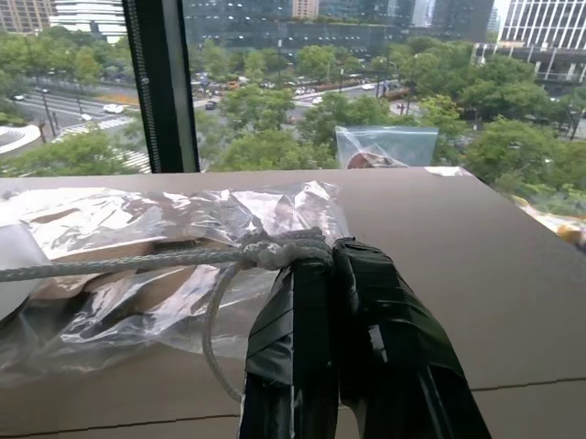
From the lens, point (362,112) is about 0.955 metres away.
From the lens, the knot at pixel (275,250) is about 0.086 metres away.
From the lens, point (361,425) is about 0.064 metres away.
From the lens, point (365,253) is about 0.084 metres away.
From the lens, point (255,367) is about 0.060 metres away.
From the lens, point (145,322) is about 0.223 metres away.
